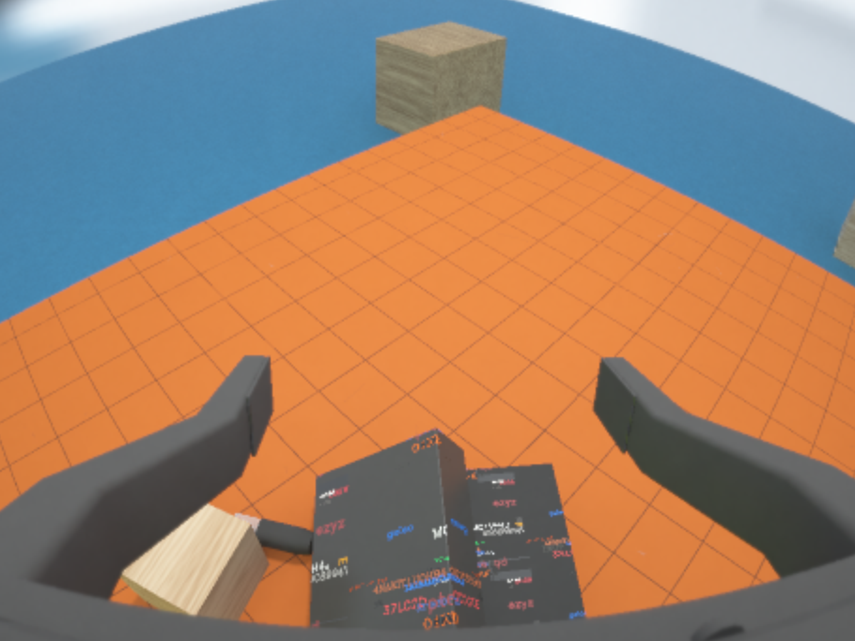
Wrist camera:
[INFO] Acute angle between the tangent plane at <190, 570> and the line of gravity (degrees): 90
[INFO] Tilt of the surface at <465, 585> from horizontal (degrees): 54
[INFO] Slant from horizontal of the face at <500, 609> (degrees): 0
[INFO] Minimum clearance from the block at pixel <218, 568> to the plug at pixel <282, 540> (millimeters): 4
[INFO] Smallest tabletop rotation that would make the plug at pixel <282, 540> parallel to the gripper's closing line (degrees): 11
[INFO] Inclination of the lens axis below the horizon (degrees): 44
